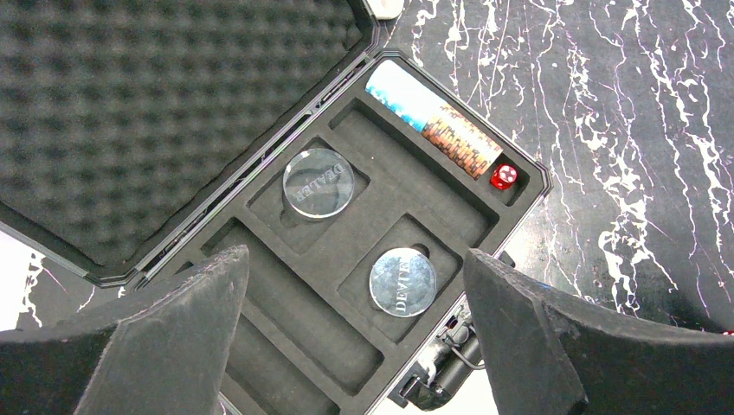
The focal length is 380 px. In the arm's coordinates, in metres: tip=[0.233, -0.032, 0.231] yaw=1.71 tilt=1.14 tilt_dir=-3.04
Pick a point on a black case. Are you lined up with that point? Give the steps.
Black case: at (322, 352)
Spot straight below the gripper: (343, 283)
Gap right in the picture ≈ -0.017 m
Gap up in the picture ≈ -0.055 m
Picture right, in the arm's axes = (cos(yaw), sin(yaw)) = (cos(1.71), sin(1.71)) = (-0.139, 0.990)
Picture up, in the arm's axes = (-sin(yaw), cos(yaw)) = (-0.990, -0.139)
Move = gap right × picture right + gap up × picture up = -0.017 × (-0.139, 0.990) + (-0.055) × (-0.990, -0.139) = (0.057, -0.009) m
Goal = tip + move = (0.233, -0.032) + (0.057, -0.009) = (0.290, -0.041) m
Distance to move = √(0.057² + (-0.009)²) = 0.058 m
Lined up (within 0.02 m)? 0.058 ≥ 0.02, so no
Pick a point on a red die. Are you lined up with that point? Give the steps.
Red die: at (503, 179)
Spot straight below the gripper: (343, 283)
Gap right in the picture ≈ 0.147 m
Gap up in the picture ≈ 0.096 m
Picture right, in the arm's axes = (cos(yaw), sin(yaw)) = (cos(1.71), sin(1.71)) = (-0.139, 0.990)
Picture up, in the arm's axes = (-sin(yaw), cos(yaw)) = (-0.990, -0.139)
Move = gap right × picture right + gap up × picture up = 0.147 × (-0.139, 0.990) + 0.096 × (-0.990, -0.139) = (-0.115, 0.132) m
Goal = tip + move = (0.233, -0.032) + (-0.115, 0.132) = (0.118, 0.100) m
Distance to move = √((-0.115)² + 0.132²) = 0.175 m
Lined up (within 0.02 m)? 0.175 ≥ 0.02, so no
